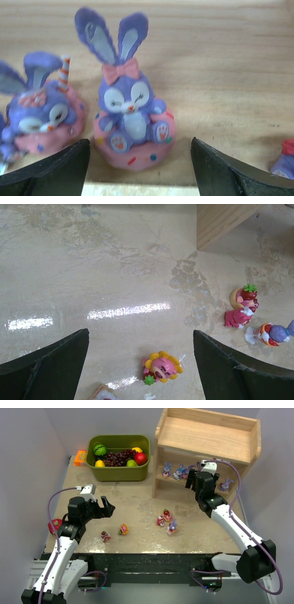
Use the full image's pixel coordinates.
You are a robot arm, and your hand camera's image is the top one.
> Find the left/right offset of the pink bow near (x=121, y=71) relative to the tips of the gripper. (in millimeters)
10 millimeters left
